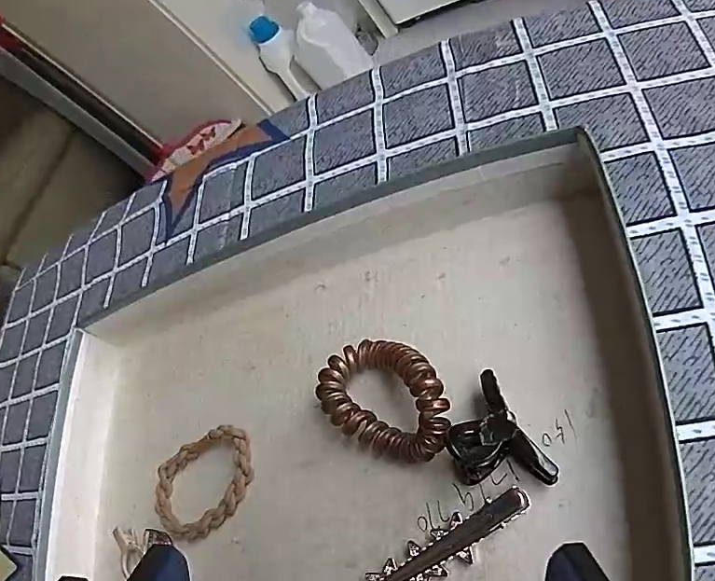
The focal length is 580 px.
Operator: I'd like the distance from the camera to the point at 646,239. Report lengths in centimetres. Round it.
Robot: About 19 centimetres.
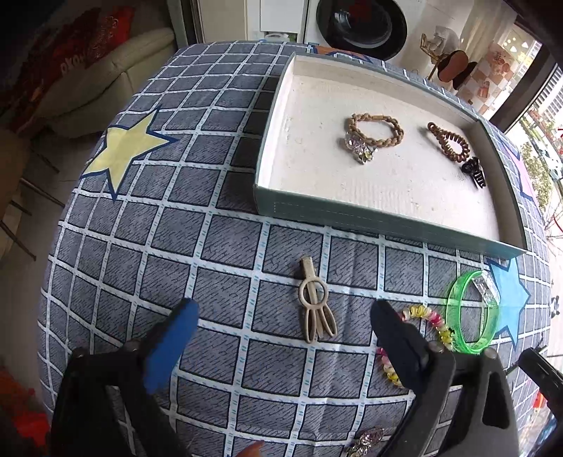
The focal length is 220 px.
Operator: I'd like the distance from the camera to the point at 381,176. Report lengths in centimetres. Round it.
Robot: About 16 centimetres.
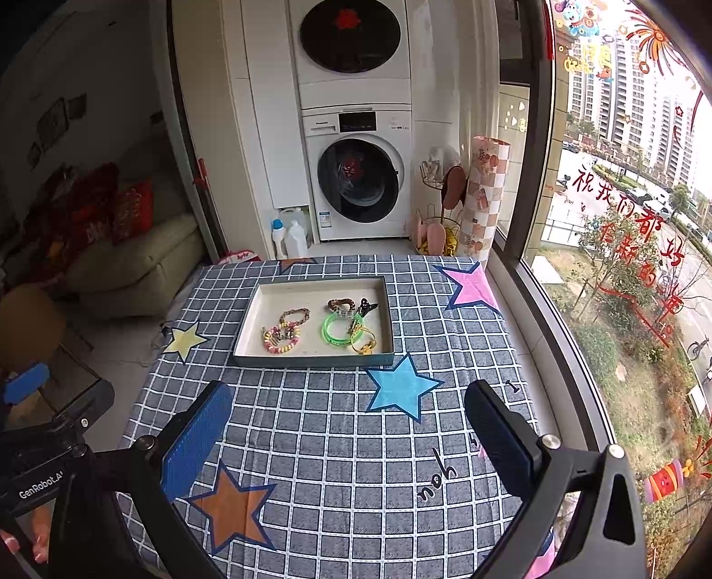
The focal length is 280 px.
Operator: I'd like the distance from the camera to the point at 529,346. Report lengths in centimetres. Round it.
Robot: About 111 centimetres.
